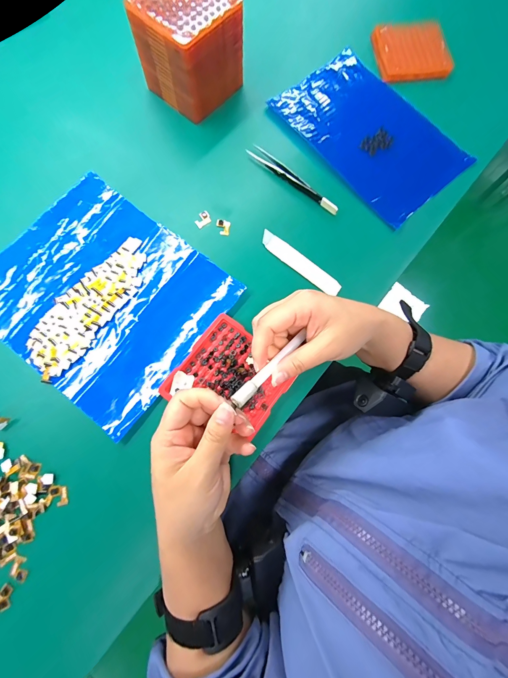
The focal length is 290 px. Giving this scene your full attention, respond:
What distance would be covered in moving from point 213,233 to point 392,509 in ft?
1.001

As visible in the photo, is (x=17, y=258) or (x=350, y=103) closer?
(x=17, y=258)

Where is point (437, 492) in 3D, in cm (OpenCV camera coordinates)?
(12.4, 10.3, 18.7)

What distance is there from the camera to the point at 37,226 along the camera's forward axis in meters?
0.326

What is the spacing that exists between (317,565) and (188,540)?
0.096m

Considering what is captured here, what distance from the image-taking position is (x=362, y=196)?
1.102 ft

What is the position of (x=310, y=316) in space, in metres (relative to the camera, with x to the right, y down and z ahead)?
(0.046, -0.018, 0.230)

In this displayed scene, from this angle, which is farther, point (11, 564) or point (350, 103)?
point (350, 103)

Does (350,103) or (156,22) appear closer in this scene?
(156,22)

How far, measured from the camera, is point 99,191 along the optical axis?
333 millimetres

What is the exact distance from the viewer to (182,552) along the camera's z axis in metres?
0.211

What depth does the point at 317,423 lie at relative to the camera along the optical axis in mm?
352

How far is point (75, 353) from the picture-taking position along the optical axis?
0.293 meters

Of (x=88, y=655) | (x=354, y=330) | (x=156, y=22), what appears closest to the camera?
(x=354, y=330)

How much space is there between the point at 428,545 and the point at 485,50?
4.863 ft

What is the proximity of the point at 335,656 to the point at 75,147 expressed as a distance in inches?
20.61

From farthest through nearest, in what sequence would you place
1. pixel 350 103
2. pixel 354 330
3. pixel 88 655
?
pixel 350 103, pixel 88 655, pixel 354 330

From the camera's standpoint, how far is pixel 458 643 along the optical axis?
0.478 ft

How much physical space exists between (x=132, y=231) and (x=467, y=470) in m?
0.368

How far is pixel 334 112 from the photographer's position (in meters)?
0.360

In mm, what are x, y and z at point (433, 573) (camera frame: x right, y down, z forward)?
(111, 144, 170)

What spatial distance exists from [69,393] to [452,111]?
165.7 centimetres

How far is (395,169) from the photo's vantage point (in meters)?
0.347
